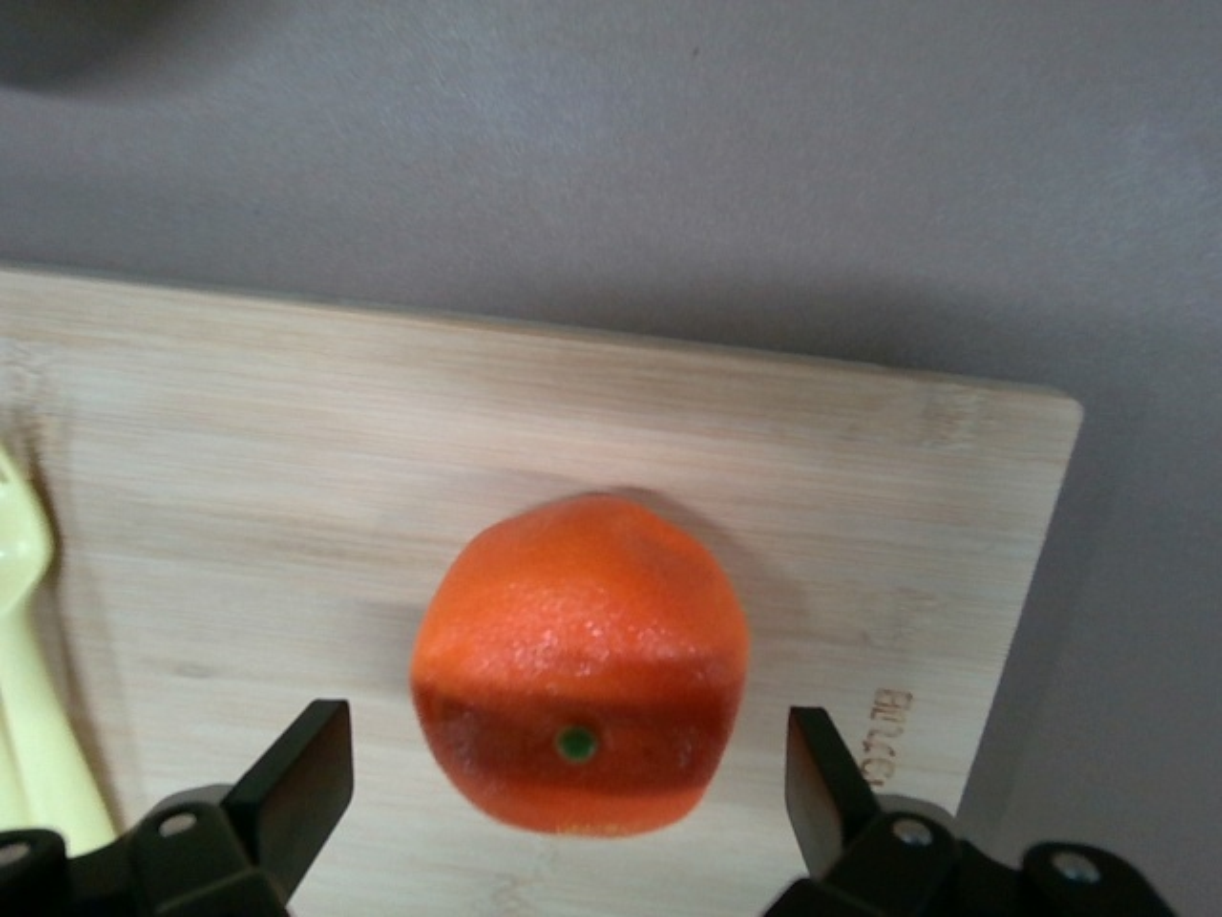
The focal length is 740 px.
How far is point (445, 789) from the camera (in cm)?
21.8
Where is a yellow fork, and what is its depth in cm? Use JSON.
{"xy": [25, 629], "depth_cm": 20.3}
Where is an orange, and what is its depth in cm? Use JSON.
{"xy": [579, 665], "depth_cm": 14.1}
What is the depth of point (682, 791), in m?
0.151
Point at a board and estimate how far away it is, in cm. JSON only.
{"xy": [287, 497], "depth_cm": 19.2}
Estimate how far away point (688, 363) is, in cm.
17.7
